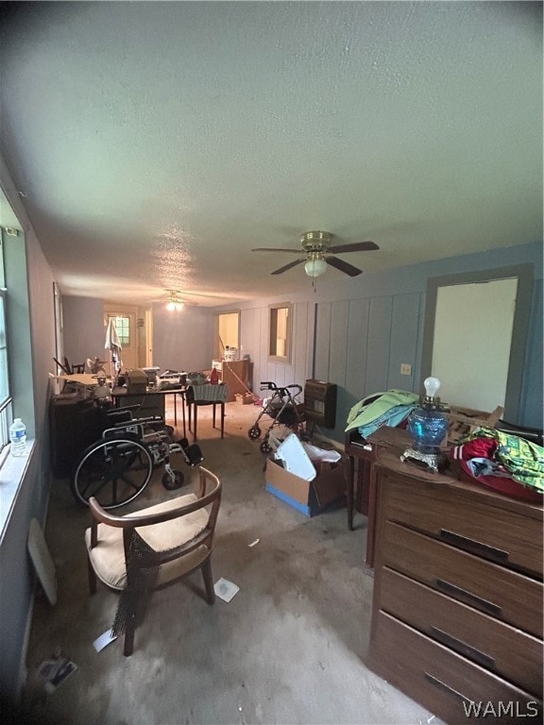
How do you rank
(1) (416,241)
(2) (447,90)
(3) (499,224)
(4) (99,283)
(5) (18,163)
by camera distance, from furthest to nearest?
(4) (99,283) → (1) (416,241) → (3) (499,224) → (5) (18,163) → (2) (447,90)

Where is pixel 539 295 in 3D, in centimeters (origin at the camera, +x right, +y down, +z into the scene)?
(215, -53, 233)

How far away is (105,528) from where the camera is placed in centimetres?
165

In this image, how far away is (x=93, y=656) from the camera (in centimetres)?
135

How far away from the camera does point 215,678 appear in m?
1.29

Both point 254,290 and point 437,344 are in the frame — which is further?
point 254,290

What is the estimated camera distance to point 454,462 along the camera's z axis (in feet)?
3.88

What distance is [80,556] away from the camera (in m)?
1.96

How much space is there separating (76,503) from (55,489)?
1.44ft

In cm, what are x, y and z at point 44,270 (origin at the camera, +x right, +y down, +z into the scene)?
(-228, -92, 291)

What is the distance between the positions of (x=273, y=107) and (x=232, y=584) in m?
2.38

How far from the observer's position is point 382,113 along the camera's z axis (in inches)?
38.5

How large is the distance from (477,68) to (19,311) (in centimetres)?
236

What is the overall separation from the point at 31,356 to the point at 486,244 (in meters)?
3.48

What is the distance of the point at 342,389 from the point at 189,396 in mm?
2109

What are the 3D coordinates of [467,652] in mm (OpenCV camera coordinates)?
(723, 1077, 1075)

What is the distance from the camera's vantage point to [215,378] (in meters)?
4.10

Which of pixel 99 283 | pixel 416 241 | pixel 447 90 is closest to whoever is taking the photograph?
pixel 447 90

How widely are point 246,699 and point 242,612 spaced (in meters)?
0.40

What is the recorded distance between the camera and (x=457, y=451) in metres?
1.14

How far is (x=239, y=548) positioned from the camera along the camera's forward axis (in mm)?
2088

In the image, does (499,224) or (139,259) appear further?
(139,259)

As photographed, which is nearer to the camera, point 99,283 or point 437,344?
point 437,344
